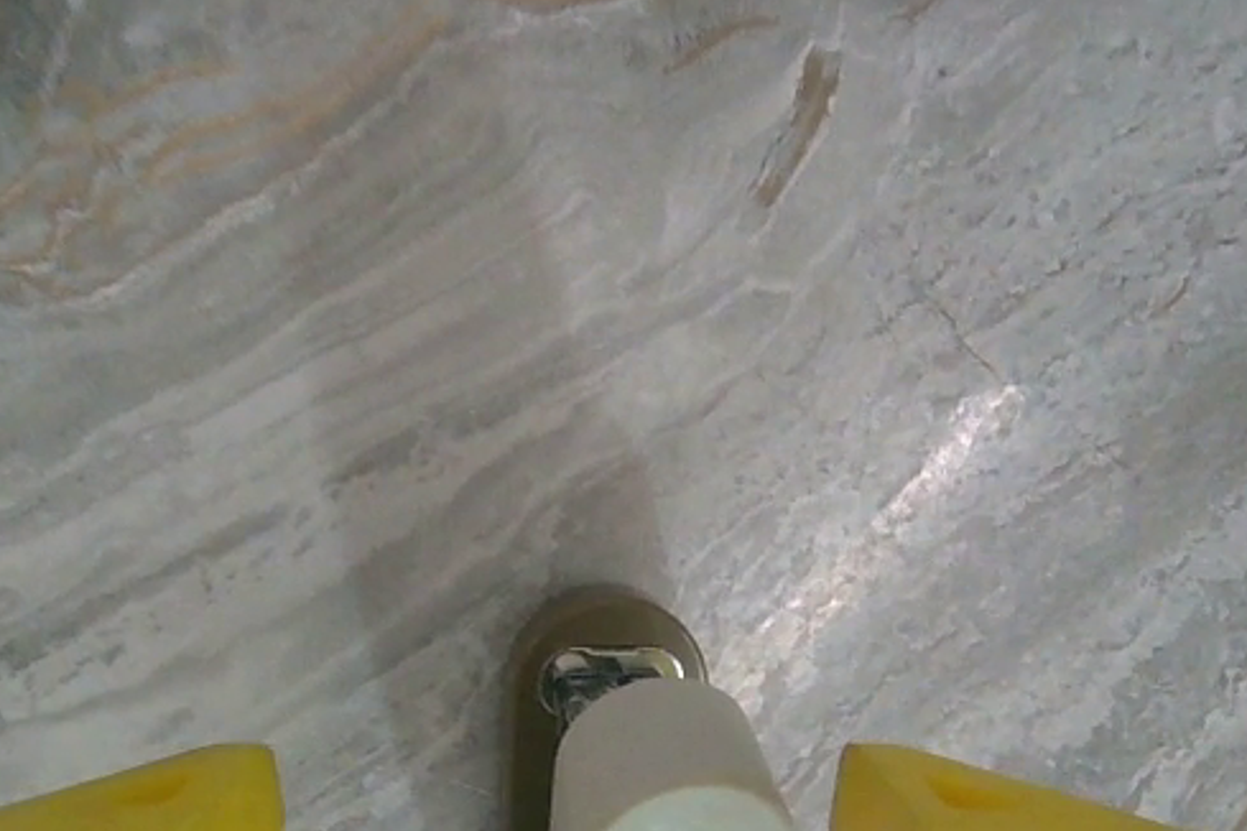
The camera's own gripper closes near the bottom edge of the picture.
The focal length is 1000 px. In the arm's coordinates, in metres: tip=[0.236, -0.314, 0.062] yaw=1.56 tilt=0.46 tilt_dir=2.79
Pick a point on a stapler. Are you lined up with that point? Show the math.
Stapler: pixel (646, 829)
Going straight down, the gripper lands at: (545, 774)
Gap right in the image ≈ 0.008 m
Gap up in the image ≈ -0.003 m
Image right, in the arm's axes = (cos(yaw), sin(yaw)) = (cos(1.56), sin(1.56)) = (0.011, 1.000)
Image up, in the arm's axes = (-sin(yaw), cos(yaw)) = (-1.000, 0.011)
Move = gap right × image right + gap up × image up = 0.008 × (0.011, 1.000) + (-0.003) × (-1.000, 0.011) = (0.003, 0.008) m
Goal = tip + move = (0.236, -0.314) + (0.003, 0.008) = (0.239, -0.306) m
Distance to move = √(0.003² + 0.008²) = 0.009 m
Lined up (within 0.02 m)? 0.009 < 0.02, so yes
